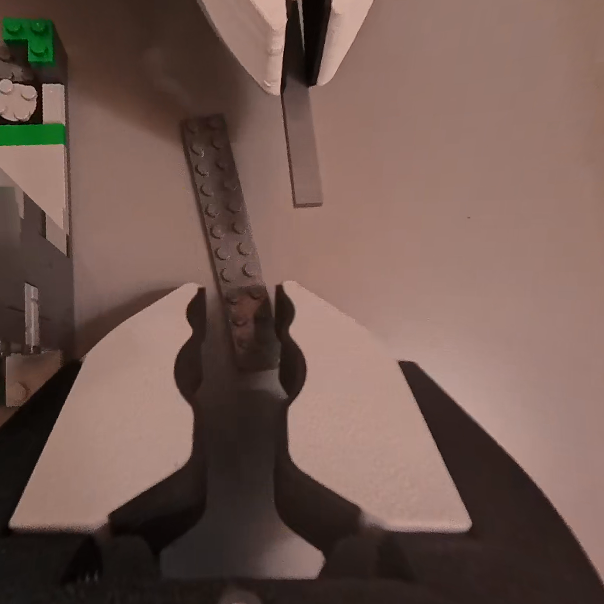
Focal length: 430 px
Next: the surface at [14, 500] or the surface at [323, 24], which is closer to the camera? surface at [14, 500]
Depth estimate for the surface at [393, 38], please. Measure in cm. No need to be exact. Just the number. 18
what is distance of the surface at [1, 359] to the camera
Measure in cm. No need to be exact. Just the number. 13
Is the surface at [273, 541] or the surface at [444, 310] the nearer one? surface at [273, 541]
